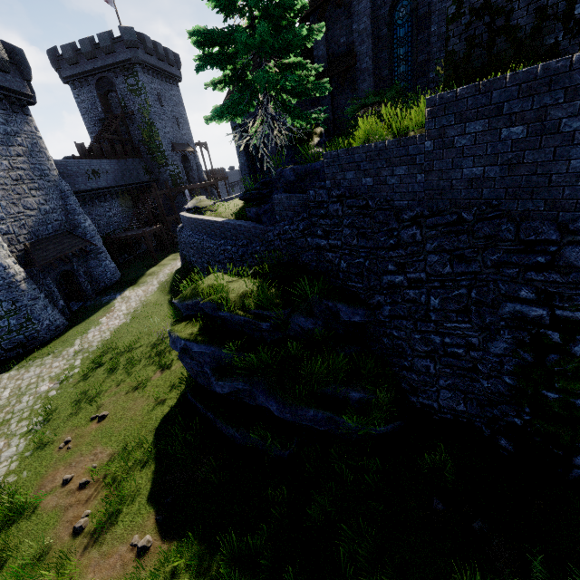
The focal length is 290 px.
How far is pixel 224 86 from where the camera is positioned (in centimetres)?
1139

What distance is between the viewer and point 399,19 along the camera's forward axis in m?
12.1

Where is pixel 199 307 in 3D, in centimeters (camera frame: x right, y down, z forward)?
(-311, 61, 1001)

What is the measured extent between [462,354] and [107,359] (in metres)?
15.0

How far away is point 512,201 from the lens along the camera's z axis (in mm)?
4965

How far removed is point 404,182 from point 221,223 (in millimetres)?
11391

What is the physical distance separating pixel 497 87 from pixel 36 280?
939 inches

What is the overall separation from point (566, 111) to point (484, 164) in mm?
1163

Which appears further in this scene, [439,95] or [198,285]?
[198,285]

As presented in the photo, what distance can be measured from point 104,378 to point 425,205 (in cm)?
1400

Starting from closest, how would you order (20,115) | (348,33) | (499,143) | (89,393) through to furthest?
1. (499,143)
2. (89,393)
3. (348,33)
4. (20,115)

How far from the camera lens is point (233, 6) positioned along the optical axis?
9938mm

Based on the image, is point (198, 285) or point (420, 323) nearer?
point (420, 323)

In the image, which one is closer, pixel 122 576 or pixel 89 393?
pixel 122 576

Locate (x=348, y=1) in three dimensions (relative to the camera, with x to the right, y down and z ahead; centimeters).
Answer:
(273, -1348, 1354)

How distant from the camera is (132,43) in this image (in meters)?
32.6

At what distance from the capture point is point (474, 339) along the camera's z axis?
19.4 feet

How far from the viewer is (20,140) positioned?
19.2 metres

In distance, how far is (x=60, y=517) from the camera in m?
7.43

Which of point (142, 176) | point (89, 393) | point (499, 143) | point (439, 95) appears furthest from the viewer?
point (142, 176)

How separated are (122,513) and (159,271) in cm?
2133

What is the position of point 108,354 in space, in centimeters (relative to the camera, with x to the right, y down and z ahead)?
(-909, 324, 1452)

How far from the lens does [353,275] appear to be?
8.24 metres
